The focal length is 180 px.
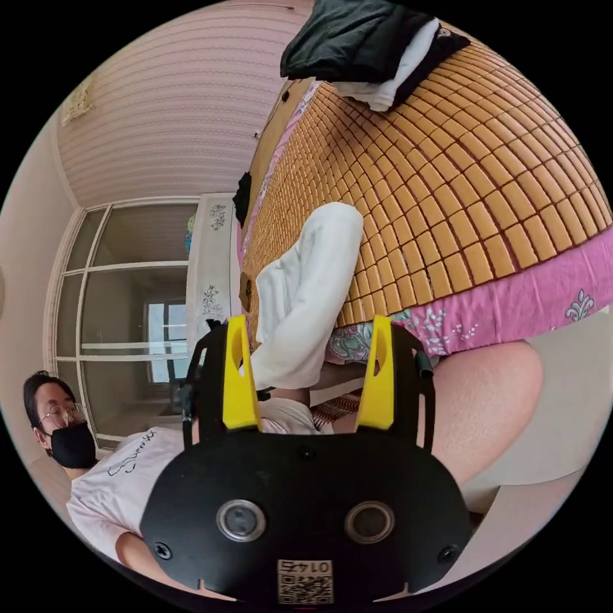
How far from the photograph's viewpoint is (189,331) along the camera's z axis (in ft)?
4.698

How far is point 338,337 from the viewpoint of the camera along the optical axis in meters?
0.345

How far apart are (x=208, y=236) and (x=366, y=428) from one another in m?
2.072

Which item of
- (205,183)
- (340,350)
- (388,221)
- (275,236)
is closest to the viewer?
(388,221)

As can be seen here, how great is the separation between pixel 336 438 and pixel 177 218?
2.884m

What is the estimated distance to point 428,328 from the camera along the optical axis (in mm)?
185

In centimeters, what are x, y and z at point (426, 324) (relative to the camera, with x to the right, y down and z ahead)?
(14.0, 1.4, 18.6)

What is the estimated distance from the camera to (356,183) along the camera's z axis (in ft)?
0.852

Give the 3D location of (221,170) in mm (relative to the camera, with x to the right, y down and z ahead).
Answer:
(-938, -1543, 1462)

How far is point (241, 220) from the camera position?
1.548 metres

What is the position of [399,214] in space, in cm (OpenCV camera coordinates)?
(12.0, -13.0, 19.8)

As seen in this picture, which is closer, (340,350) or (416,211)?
(416,211)

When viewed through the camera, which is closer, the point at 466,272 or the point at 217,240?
the point at 466,272

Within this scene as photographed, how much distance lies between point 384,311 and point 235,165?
2159mm

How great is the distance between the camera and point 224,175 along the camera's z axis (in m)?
1.527

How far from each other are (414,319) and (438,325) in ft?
0.106

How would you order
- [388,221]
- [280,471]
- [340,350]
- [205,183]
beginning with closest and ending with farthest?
[280,471] < [388,221] < [340,350] < [205,183]

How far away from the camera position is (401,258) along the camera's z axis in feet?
0.673

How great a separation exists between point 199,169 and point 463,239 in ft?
7.649

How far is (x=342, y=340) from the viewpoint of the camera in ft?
1.113

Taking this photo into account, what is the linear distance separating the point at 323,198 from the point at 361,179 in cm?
12.3

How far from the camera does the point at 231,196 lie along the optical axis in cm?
177.3

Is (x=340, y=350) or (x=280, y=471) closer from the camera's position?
(x=280, y=471)
